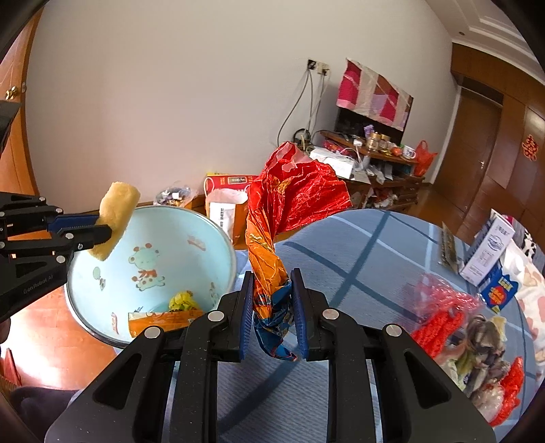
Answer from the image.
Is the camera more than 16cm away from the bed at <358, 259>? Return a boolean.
True
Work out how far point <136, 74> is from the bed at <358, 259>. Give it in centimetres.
roughly 127.6cm
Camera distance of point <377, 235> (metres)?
The camera is 0.301m from point <377, 235>.
